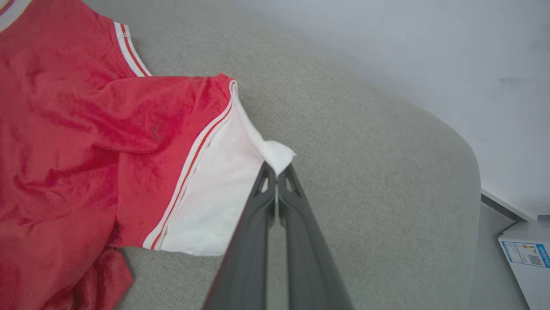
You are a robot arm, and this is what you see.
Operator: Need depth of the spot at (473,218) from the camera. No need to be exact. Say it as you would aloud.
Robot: twenty-nine centimetres
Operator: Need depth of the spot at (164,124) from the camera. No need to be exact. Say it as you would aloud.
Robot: twenty-three centimetres
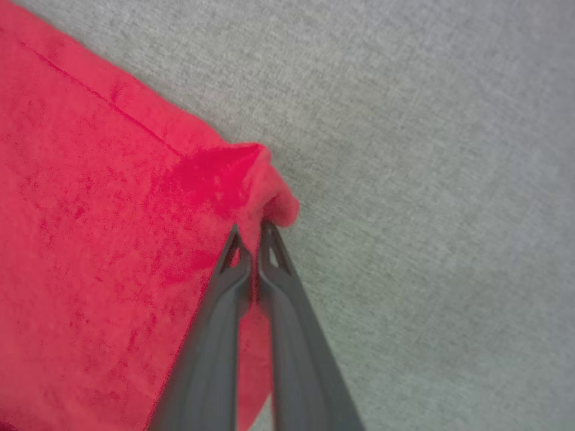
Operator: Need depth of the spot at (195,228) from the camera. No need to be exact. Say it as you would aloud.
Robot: eleven centimetres
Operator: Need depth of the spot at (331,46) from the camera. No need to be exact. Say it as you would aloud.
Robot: eleven centimetres
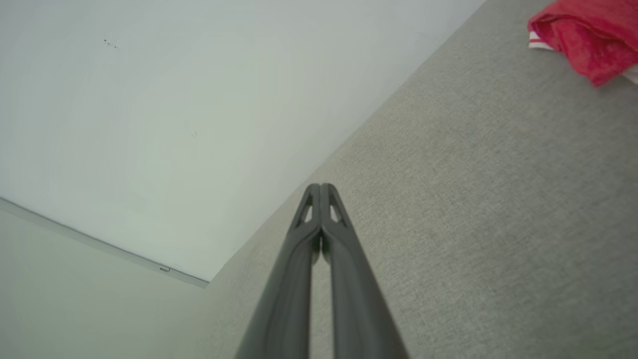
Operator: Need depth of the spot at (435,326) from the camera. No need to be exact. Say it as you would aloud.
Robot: sixteen centimetres
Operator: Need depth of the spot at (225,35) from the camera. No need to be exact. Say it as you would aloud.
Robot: fifty-three centimetres
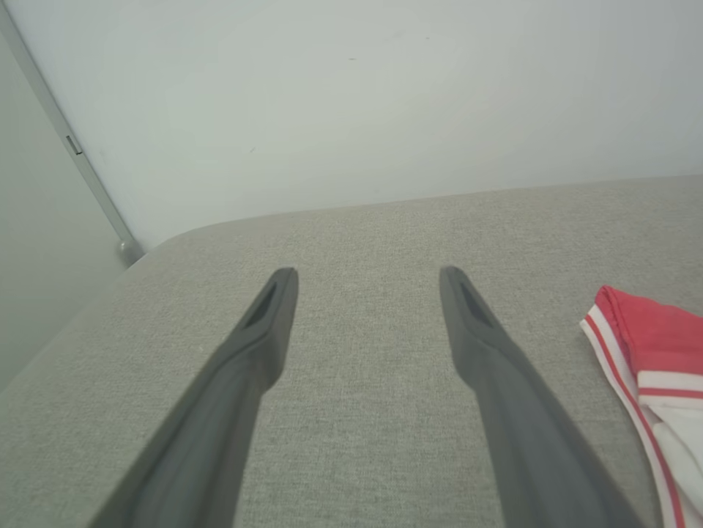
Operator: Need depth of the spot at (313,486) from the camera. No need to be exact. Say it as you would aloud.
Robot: nineteen centimetres
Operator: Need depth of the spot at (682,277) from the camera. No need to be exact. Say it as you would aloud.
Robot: twenty-four centimetres
